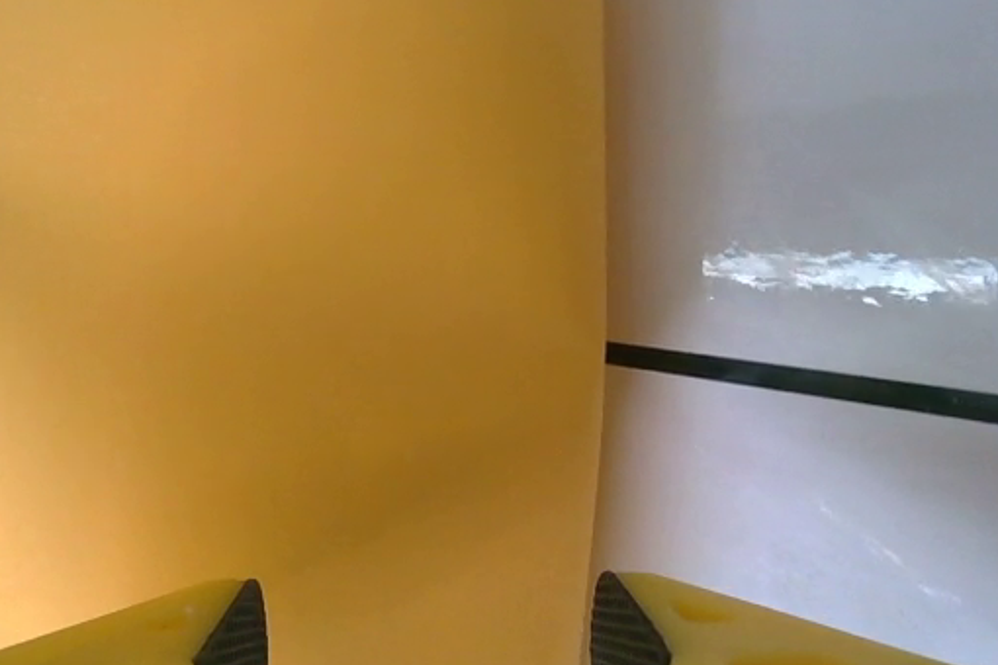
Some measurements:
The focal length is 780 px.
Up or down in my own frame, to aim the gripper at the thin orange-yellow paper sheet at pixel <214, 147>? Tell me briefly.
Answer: Move the gripper up.
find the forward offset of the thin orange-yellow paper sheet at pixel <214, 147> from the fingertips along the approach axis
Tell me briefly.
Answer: Roughly 2.4 centimetres ahead of the tips.
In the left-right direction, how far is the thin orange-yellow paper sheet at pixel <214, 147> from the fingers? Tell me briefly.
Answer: About 2.6 centimetres to the left.
